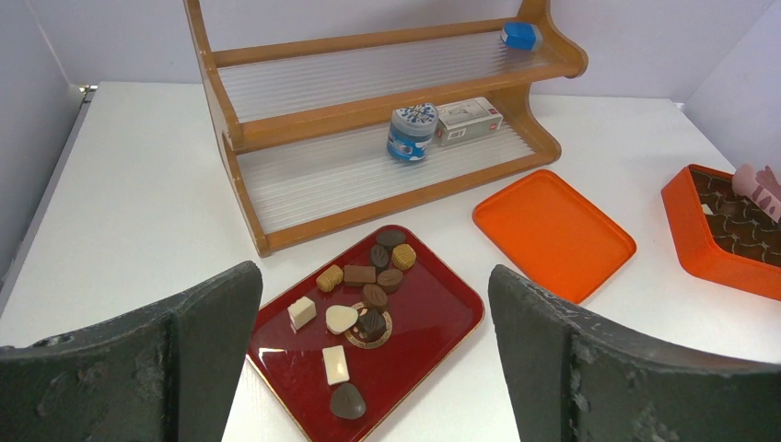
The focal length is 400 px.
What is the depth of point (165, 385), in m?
0.086
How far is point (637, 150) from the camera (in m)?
0.724
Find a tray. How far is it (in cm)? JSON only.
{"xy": [435, 306], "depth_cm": 46.8}
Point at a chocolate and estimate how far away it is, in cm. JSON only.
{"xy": [359, 273], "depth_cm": 46.0}
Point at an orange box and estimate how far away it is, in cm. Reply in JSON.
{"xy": [739, 272], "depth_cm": 53.3}
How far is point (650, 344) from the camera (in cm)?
7.7
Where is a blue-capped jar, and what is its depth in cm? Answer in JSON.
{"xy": [413, 120], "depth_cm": 54.0}
